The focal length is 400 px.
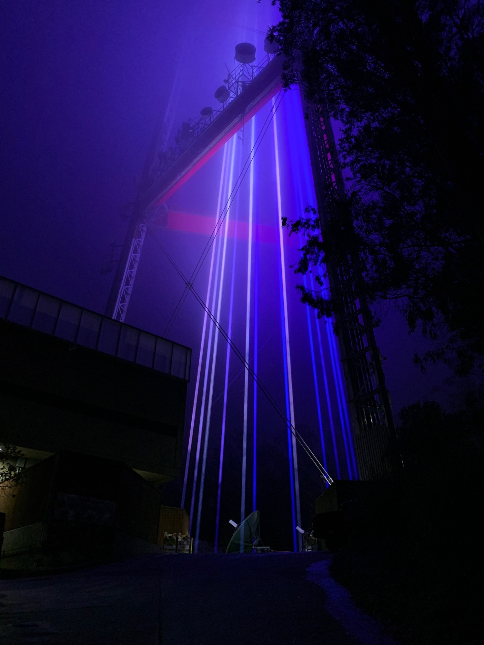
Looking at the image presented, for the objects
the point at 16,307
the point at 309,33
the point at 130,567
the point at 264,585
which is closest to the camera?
the point at 264,585

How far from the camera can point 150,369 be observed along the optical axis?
22.5 metres

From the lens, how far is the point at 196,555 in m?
11.5

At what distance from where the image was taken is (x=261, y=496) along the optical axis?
65.8 m

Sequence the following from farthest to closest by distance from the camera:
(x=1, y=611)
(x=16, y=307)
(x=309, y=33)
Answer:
(x=16, y=307) → (x=309, y=33) → (x=1, y=611)

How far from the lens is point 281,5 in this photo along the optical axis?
13062 mm

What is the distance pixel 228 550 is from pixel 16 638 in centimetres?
1871

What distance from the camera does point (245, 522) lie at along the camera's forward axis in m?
20.6

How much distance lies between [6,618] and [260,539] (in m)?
18.7

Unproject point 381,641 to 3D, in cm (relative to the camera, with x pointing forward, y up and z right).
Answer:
(390, -313, 136)

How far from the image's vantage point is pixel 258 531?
23172 mm

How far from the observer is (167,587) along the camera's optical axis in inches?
265

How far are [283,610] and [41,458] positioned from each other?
1667 cm

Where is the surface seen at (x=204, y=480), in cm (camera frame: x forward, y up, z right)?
(6488, -2576, -617)

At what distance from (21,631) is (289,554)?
7790 mm

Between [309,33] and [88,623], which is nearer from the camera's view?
[88,623]

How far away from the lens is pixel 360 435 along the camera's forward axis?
16.5 m

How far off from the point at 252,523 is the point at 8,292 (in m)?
16.9

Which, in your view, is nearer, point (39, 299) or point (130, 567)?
point (130, 567)

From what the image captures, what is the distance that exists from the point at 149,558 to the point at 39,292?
14.0 metres

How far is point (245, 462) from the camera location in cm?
6881

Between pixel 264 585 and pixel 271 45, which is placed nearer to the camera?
pixel 264 585

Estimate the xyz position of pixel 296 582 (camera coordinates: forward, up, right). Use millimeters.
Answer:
(6660, -4343, 909)
